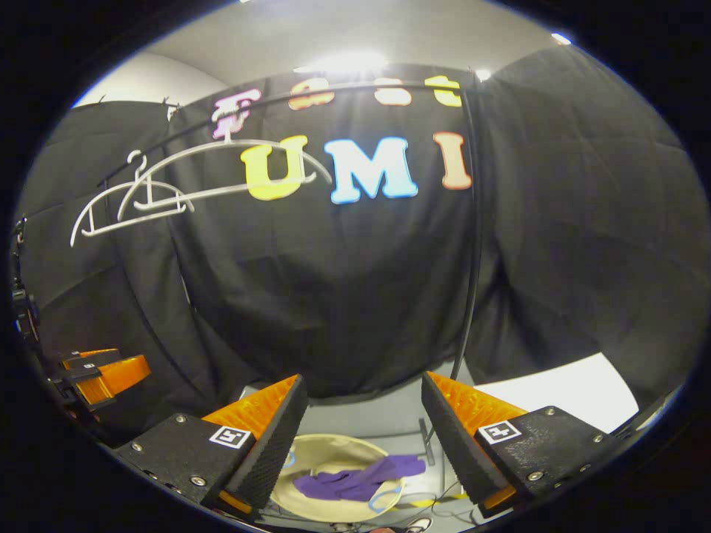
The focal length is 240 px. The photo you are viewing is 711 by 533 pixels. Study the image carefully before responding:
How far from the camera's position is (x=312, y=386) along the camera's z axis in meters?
1.122

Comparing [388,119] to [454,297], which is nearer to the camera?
[388,119]

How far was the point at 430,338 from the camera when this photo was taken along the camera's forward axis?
1.202 meters

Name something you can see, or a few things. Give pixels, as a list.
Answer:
- white board (552,389)
- hamper (323,452)

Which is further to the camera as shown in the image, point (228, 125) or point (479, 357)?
point (479, 357)

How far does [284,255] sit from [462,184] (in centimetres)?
86.4

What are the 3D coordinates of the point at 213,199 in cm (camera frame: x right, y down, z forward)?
(-68.9, -37.2, 96.6)

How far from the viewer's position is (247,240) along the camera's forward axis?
3.234 feet

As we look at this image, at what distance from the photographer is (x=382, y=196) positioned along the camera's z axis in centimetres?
94.1

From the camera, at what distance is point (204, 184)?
0.964 metres

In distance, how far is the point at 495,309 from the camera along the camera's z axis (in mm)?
1157

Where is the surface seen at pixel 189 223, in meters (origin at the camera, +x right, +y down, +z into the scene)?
(-0.828, -0.250, 0.962)

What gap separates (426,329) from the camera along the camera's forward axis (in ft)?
3.851

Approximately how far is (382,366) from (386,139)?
49.56 inches

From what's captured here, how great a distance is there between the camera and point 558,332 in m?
0.624

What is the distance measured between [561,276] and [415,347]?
2.772 ft

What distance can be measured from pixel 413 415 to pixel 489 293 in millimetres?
834
